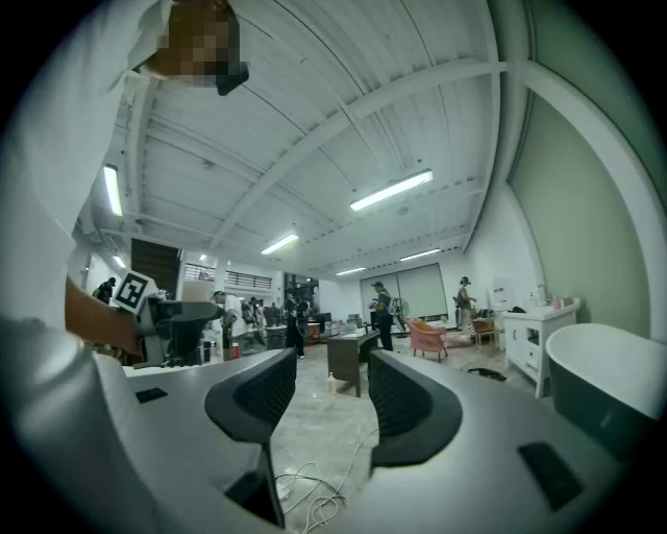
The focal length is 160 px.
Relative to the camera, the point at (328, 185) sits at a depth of 220.3cm.
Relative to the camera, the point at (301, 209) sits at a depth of 271.0cm.
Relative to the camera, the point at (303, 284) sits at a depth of 572.9cm.
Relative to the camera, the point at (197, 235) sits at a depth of 306.3cm.
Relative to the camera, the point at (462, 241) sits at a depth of 433.5cm.
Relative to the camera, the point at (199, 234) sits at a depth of 302.9cm.
